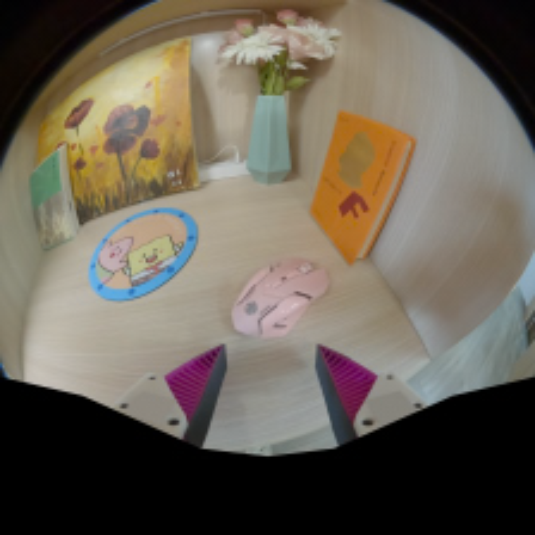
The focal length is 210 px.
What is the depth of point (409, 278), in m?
0.219
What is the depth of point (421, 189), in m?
0.172
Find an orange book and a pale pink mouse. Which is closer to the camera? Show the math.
Orange book: pixel (359, 180), depth ≈ 22.6 cm
Pale pink mouse: pixel (278, 297), depth ≈ 20.1 cm
Compare the depths: 20.1 < 22.6
Closer: pale pink mouse
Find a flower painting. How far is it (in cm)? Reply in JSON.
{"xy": [132, 125], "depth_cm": 27.6}
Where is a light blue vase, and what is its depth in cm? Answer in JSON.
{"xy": [271, 132], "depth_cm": 33.4}
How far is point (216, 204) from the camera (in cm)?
37.8
